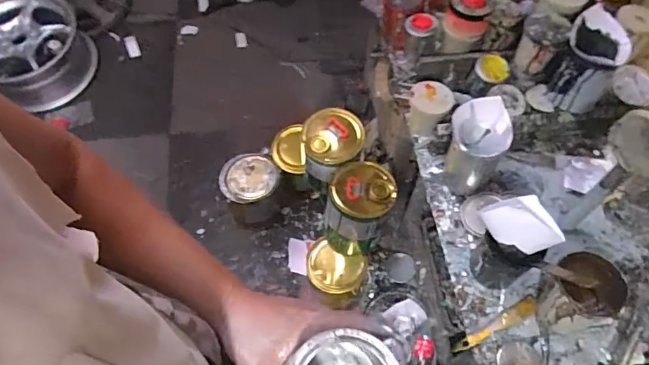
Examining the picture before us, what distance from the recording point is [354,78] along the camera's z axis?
190.8cm

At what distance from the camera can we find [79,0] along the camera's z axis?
2019 millimetres

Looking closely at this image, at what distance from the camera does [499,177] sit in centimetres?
106.4

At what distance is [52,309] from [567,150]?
3.747 ft

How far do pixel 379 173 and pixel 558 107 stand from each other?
0.444 meters

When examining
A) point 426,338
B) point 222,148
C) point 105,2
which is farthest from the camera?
point 105,2

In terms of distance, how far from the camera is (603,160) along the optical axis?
3.644ft

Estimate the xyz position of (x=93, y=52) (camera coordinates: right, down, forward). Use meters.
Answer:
(-0.923, -0.519, 1.939)

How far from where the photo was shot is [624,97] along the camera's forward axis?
108.7 centimetres

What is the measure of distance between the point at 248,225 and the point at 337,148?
1.639ft

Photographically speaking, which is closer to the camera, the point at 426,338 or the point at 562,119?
the point at 562,119

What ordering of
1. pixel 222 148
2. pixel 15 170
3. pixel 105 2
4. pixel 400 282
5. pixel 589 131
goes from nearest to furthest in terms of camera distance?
1. pixel 15 170
2. pixel 589 131
3. pixel 400 282
4. pixel 222 148
5. pixel 105 2

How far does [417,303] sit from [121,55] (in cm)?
154.8

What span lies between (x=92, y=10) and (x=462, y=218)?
1.823m

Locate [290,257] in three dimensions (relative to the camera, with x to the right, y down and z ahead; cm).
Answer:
(-11.2, 24.7, 158.3)

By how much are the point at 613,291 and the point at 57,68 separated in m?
1.882

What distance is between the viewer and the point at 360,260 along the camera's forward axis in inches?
55.15

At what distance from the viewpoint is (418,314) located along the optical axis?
1.440 meters

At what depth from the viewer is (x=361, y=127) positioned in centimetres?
126.3

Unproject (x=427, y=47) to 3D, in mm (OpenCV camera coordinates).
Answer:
(260, -342, 1212)

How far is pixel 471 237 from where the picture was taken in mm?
991

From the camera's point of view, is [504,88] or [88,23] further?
[88,23]

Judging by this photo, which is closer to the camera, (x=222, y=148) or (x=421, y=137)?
(x=421, y=137)
